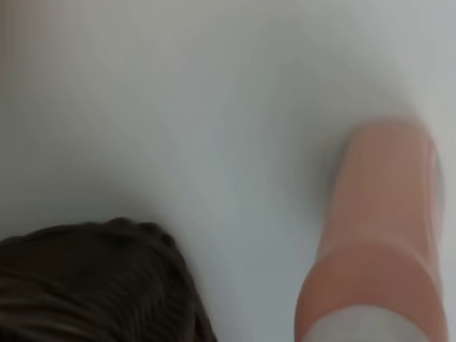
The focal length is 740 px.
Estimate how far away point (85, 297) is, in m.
0.168
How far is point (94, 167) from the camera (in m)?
0.231
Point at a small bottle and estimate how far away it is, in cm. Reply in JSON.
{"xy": [371, 336], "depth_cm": 12.6}
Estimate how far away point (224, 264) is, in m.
0.240
